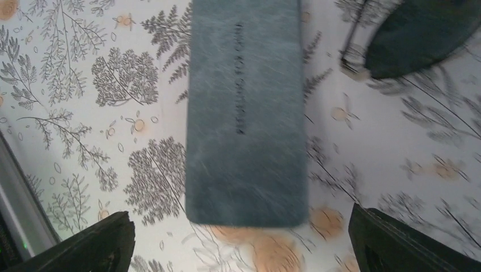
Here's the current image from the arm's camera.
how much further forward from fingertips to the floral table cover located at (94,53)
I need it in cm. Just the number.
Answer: 14.8
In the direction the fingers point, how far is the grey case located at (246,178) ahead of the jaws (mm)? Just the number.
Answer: 32
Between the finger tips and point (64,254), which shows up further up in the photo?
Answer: the finger tips
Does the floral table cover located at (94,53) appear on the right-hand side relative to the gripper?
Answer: no
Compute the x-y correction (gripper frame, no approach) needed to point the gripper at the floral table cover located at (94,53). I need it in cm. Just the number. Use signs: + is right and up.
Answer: (-13.5, 4.8)
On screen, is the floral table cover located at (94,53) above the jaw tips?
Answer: yes
